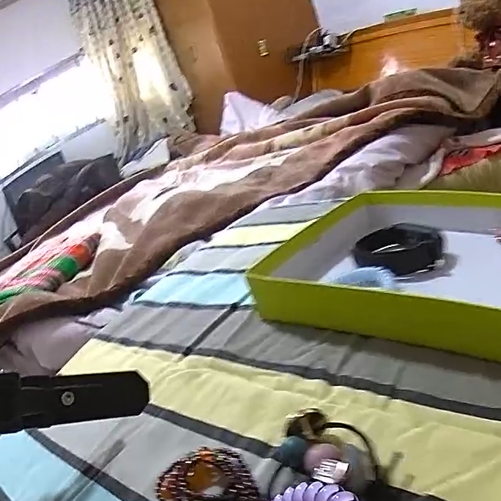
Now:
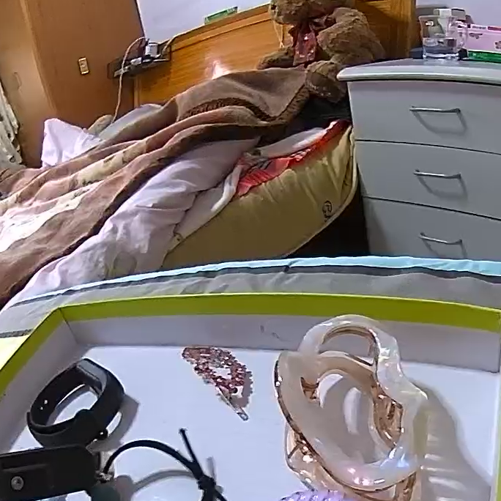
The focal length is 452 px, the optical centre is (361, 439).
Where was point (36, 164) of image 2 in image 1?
[214, 132]
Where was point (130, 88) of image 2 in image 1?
[308, 74]
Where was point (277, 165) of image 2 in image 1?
[474, 153]
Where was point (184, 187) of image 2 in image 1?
[399, 157]
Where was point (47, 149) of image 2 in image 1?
[228, 119]
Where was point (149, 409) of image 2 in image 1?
[465, 264]
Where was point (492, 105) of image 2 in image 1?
out of view
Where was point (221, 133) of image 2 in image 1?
[426, 117]
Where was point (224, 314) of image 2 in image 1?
out of view
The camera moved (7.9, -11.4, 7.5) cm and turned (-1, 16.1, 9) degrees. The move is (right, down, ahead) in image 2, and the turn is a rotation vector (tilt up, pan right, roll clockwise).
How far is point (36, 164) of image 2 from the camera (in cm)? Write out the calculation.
Same point in image 1: (214, 132)
Lens distortion: too large to triangulate
Depth ≈ 157.3 cm
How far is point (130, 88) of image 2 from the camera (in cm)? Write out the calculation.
Same point in image 1: (308, 74)
Lens distortion: too large to triangulate
Depth ≈ 140.6 cm
